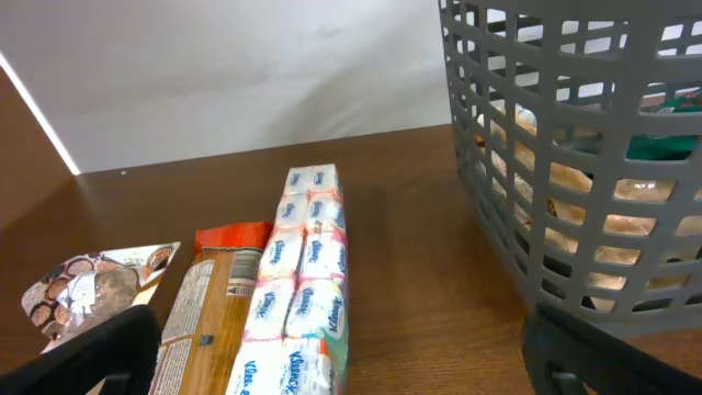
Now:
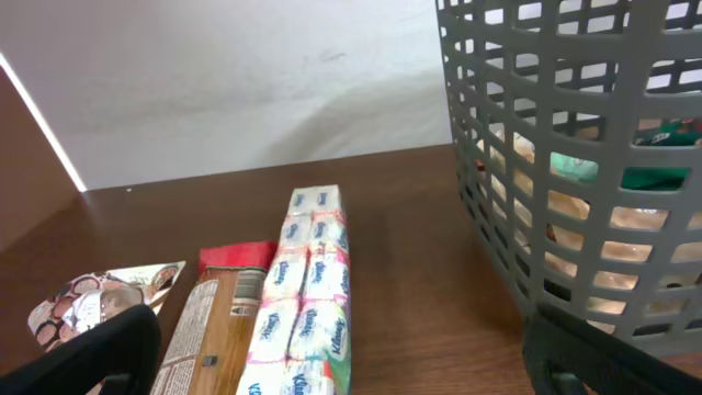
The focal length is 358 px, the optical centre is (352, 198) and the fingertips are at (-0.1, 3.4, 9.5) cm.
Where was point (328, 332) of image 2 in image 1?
[325, 311]
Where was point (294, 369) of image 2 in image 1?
[290, 346]
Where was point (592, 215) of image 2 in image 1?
[596, 187]
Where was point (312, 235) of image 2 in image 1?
[308, 214]
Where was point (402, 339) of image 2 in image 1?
[400, 317]
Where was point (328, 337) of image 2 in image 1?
[325, 315]
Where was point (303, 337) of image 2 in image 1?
[299, 315]
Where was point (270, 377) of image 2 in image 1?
[266, 355]
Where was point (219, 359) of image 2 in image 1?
[216, 338]
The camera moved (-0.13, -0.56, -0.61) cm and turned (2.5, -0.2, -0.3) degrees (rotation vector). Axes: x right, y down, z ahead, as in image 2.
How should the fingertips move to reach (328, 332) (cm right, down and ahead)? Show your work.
Same point in image 1: (325, 311)
Lens distortion: small
Corrected for the turn = (325, 311) rotated by (-2.5, 0.2, 0.3) degrees = (325, 328)
Parallax in y = 328 − 332 = -4 px, too small to triangulate
Depth ≈ 23.3 cm
Right of the camera = (x − centre x) × depth ÷ focal length = (328 − 352) × 23.3 ÷ 358 = -1.6 cm
Down from the camera = (y − centre y) × depth ÷ focal length = (332 − 198) × 23.3 ÷ 358 = 8.7 cm
From the fingertips = (right, down, depth) − fingertips = (-1.6, 8.7, 23.3) − (-0.1, 3.4, 9.5) = (-1.5, 5.3, 13.8) cm
Between the fingers? no
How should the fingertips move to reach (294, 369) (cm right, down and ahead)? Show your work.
Same point in image 1: (290, 346)
Lens distortion: small
Corrected for the turn = (290, 346) rotated by (-2.5, 0.2, 0.3) degrees = (289, 364)
Parallax in x = 289 − 294 = -5 px, too small to triangulate
Depth ≈ 20.7 cm
Right of the camera = (x − centre x) × depth ÷ focal length = (294 − 352) × 20.7 ÷ 358 = -3.4 cm
Down from the camera = (y − centre y) × depth ÷ focal length = (369 − 198) × 20.7 ÷ 358 = 9.9 cm
From the fingertips = (right, down, depth) − fingertips = (-3.4, 9.9, 20.7) − (-0.1, 3.4, 9.5) = (-3.3, 6.5, 11.2) cm
Between the fingers? no
